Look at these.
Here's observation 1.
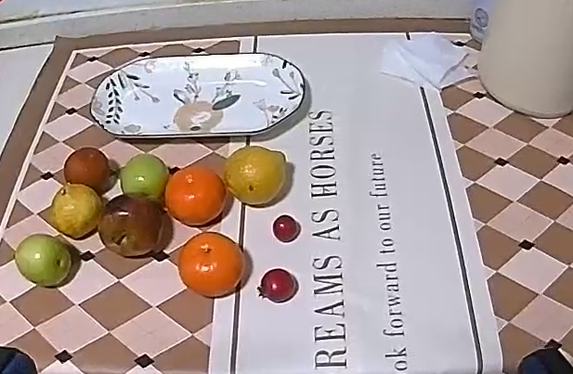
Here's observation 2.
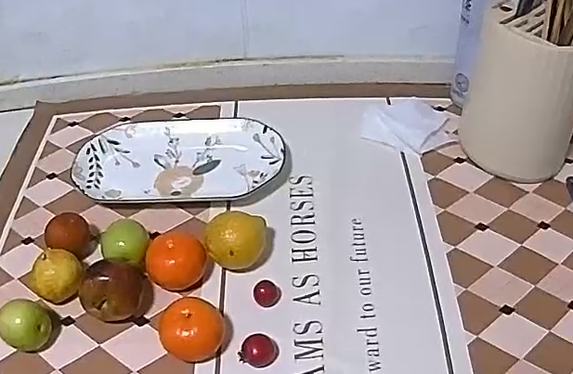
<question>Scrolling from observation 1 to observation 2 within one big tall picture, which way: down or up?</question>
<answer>up</answer>
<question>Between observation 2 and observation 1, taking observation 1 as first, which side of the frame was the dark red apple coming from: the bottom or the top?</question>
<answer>the top</answer>
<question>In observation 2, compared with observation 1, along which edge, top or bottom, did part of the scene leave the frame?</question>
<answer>bottom</answer>
